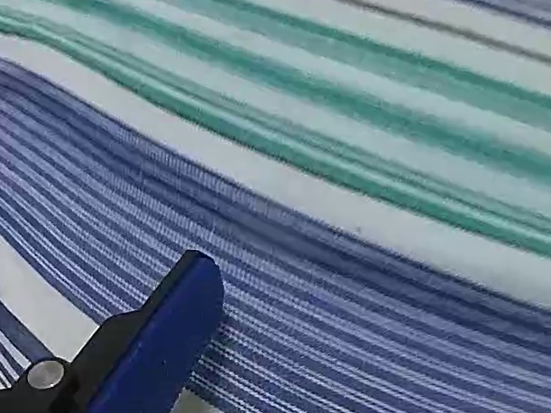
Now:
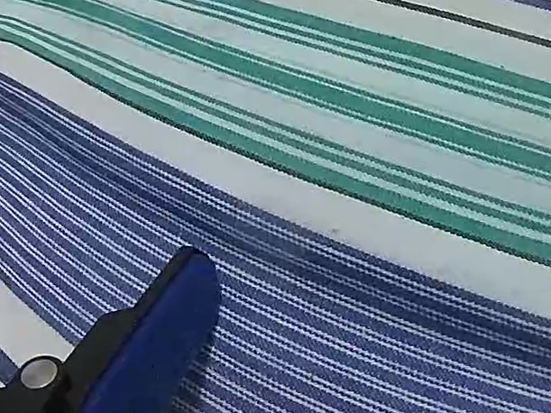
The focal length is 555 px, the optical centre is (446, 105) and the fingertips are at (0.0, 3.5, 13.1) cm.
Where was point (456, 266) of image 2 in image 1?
[469, 262]
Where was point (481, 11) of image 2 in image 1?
[494, 29]
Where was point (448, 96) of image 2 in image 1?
[463, 109]
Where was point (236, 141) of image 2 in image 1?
[264, 144]
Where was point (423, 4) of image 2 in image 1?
[439, 21]
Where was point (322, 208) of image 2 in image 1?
[345, 207]
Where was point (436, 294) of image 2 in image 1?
[450, 287]
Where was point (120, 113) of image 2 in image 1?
[151, 114]
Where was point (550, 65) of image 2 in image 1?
out of view
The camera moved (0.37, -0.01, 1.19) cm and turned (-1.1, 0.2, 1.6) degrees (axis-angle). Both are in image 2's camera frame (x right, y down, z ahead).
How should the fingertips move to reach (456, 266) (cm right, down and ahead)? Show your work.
Same point in image 1: (469, 262)
Lens distortion: small
Without the rotation = (469, 262) rotated by (1.1, -0.2, -1.6) degrees = (471, 250)
Parallax in y = 250 - 266 = -16 px
Pixels from centre = 250 - 105 = 145 px
Depth = (focal length * move down - pixels from centre * move ahead) / parallax = (555 * (-0.01) - 145 * 1.19) / (-16) = (-5.55 - 172.55) / (-16) = -178.1 / (-16) = 11.1 cm
Right of the camera = (x - centre x) * depth / focal length = (456 - 446) * 11.1 / 555 = 0.2 cm
Down from the camera = (y - centre y) * depth / focal length = (266 - 105) * 11.1 / 555 = 3.2 cm
From the fingertips = (right, down, depth) - fingertips = (0.2, 3.2, 11.1) - (0.0, 3.5, 13.1) = (0.2, -0.3, -2.0) cm
Between the fingers? yes
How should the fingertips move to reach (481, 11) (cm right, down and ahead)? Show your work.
Same point in image 1: (494, 29)
Lens distortion: small
Without the rotation = (494, 29) rotated by (1.1, -0.2, -1.6) degrees = (490, 17)
Parallax in x = 490 - 481 = 9 px, too small to triangulate
Depth ≈ 16.1 cm
Right of the camera = (x - centre x) * depth / focal length = (481 - 446) * 16.1 / 555 = 1.0 cm
Down from the camera = (y - centre y) * depth / focal length = (11 - 105) * 16.1 / 555 = -2.7 cm
From the fingertips = (right, down, depth) - fingertips = (1.0, -2.7, 16.1) - (0.0, 3.5, 13.1) = (1.0, -6.2, 3.0) cm
Between the fingers? no
